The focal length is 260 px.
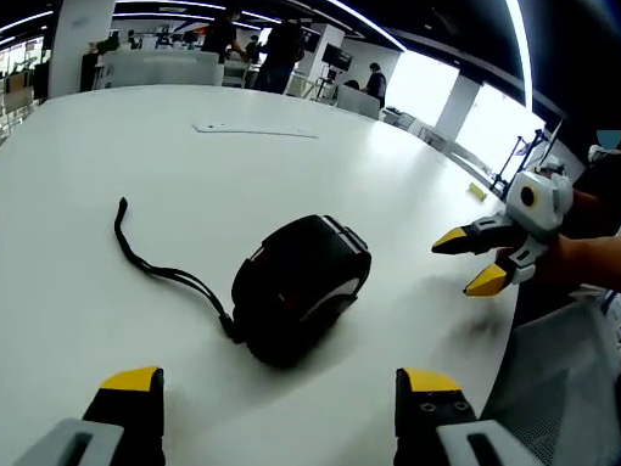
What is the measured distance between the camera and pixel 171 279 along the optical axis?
16.7 centimetres

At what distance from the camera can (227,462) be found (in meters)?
0.090

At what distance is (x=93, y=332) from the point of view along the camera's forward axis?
0.112 m

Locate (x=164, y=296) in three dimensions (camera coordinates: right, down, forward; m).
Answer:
(-0.104, 0.044, 0.159)

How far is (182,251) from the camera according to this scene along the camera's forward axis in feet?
0.644

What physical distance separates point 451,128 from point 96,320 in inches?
237.03

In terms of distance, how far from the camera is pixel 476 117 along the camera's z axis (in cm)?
417.9

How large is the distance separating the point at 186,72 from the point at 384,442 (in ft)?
3.984

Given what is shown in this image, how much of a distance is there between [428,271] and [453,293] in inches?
1.84

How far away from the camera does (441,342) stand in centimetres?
21.6

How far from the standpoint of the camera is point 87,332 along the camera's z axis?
110mm

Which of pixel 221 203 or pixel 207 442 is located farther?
pixel 221 203

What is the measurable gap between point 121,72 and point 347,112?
1123 millimetres

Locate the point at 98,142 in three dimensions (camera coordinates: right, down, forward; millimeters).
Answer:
(-338, -159, 291)

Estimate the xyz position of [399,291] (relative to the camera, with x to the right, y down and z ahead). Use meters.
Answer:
(0.096, 0.060, 0.255)

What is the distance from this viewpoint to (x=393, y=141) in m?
1.051

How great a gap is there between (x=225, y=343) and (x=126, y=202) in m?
0.173

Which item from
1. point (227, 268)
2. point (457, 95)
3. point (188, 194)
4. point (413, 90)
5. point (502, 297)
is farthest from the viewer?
point (413, 90)

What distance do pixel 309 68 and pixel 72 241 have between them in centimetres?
480.4

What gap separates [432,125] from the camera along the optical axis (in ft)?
16.239

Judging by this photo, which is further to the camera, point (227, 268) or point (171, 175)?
point (171, 175)

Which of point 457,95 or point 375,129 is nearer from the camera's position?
point 375,129

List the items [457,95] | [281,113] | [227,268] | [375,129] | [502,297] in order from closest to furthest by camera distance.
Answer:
[227,268], [502,297], [281,113], [375,129], [457,95]
